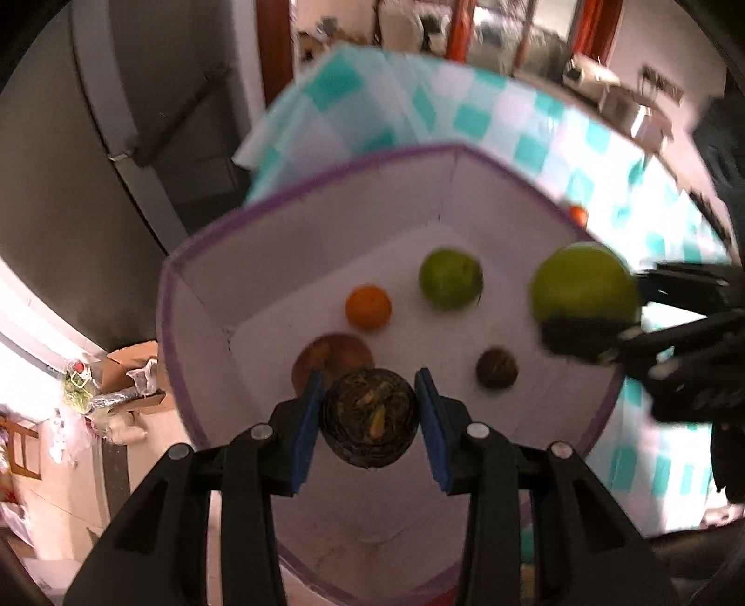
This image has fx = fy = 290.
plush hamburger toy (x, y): No plush hamburger toy in this image.
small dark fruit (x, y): <497, 368>
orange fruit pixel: <368, 308>
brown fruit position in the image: <326, 359>
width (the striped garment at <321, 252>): Can't see any striped garment.
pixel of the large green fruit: <585, 292>
